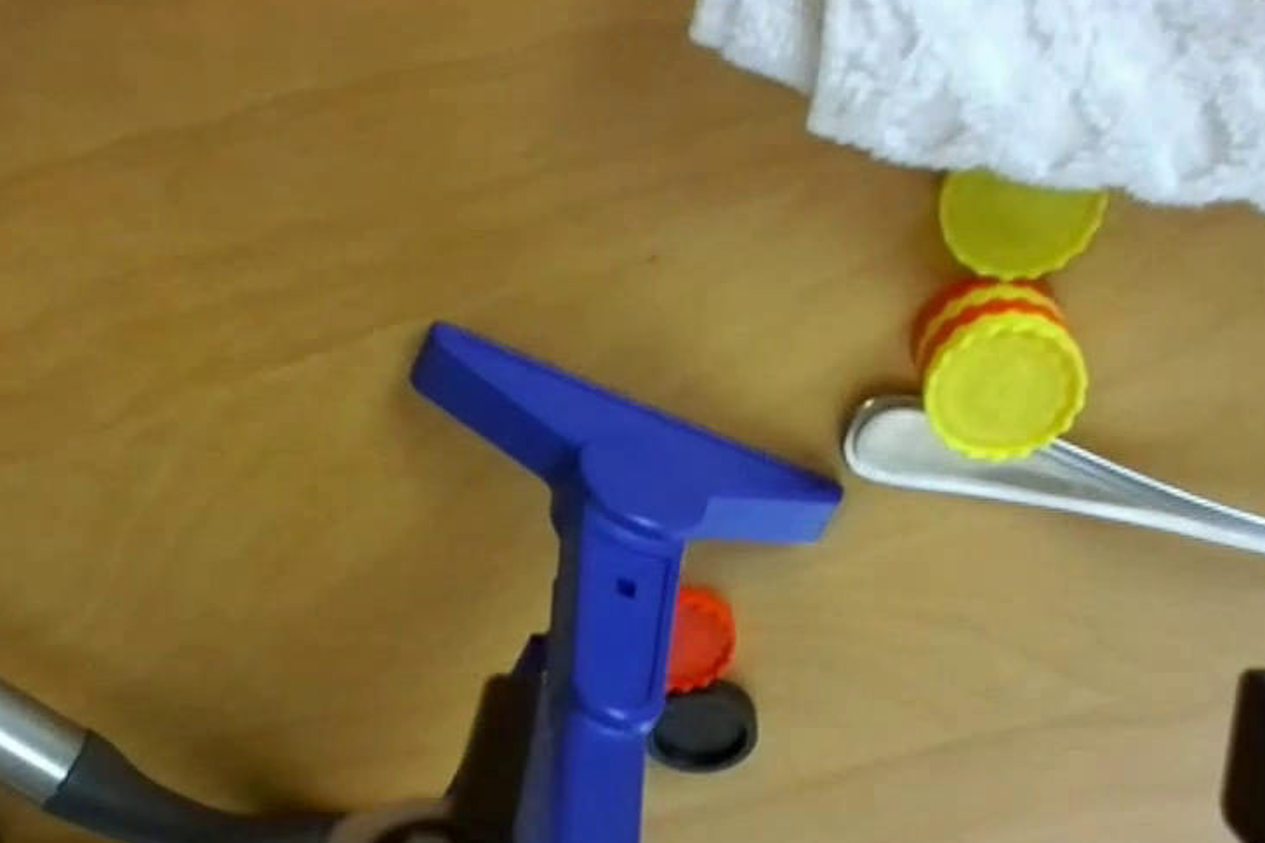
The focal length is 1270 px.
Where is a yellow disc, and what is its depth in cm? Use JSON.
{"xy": [1019, 228], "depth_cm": 25.2}
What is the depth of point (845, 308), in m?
0.270
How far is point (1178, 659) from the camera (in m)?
0.340
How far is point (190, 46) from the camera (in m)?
0.237
